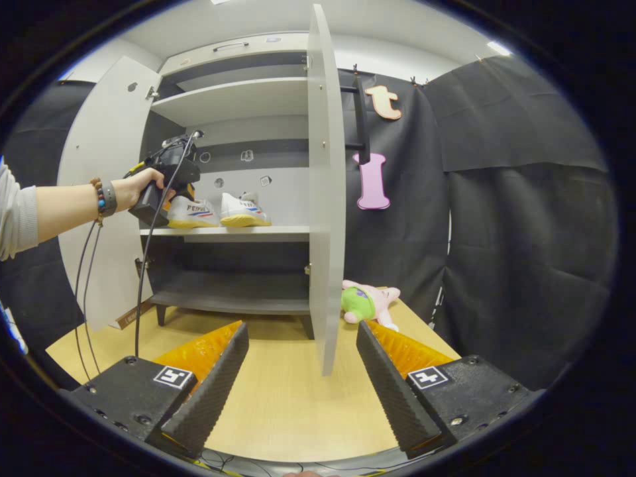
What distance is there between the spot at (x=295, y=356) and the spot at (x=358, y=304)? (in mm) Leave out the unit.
306
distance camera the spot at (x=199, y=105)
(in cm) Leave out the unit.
45.8
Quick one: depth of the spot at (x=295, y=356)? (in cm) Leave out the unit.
42.9
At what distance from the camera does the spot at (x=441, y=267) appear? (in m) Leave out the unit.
1.068
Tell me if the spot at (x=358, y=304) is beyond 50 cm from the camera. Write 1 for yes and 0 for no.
1
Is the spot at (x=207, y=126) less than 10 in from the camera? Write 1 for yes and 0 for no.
0
